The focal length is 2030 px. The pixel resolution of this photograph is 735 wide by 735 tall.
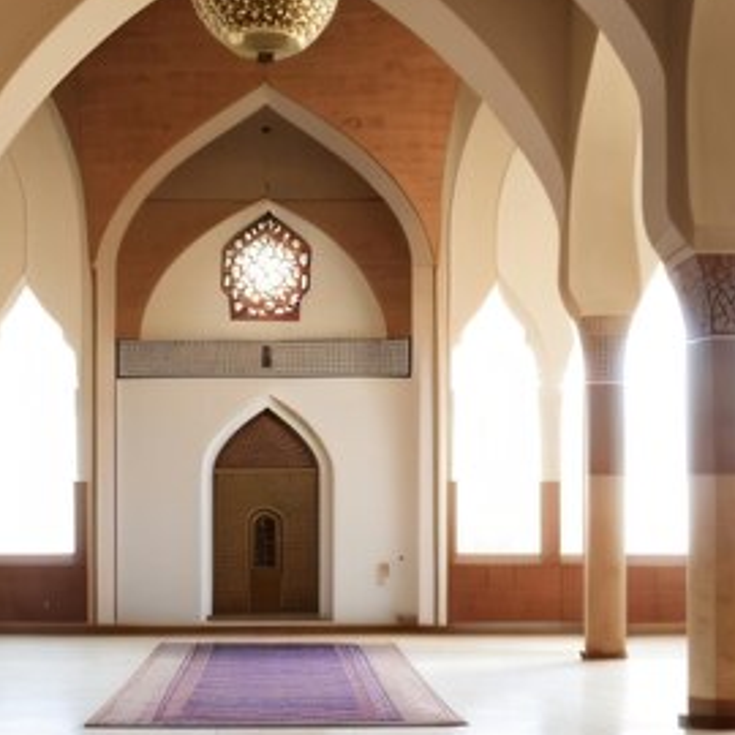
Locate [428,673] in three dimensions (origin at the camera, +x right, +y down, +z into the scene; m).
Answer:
(0.36, 1.84, 12.45)

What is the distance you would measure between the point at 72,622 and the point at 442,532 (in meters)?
3.02

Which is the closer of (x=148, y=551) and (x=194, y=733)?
(x=194, y=733)

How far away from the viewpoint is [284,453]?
56.0 ft

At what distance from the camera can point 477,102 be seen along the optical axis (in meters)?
15.7

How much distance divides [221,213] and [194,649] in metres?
3.98

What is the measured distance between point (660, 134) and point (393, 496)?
8.22 meters

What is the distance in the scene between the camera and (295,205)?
16.8 m

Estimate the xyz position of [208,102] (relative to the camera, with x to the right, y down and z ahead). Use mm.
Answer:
(-1240, -2065, 15698)

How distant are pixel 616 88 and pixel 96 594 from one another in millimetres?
6813

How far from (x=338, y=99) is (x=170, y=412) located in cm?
292

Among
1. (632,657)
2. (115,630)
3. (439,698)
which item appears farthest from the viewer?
(115,630)

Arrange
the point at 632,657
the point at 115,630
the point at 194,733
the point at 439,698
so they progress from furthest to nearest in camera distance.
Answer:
1. the point at 115,630
2. the point at 632,657
3. the point at 439,698
4. the point at 194,733

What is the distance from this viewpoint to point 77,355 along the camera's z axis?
16.3 metres

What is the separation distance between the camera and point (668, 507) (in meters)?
16.5

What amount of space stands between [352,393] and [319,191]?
168 centimetres

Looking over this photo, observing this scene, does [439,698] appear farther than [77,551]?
No

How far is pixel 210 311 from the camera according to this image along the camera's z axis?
16.7 meters

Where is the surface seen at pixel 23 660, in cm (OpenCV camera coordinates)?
(-224, 190, 1332)

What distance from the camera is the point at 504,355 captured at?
16.7m

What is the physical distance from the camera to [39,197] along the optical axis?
1630 centimetres

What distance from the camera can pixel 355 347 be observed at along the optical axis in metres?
16.6
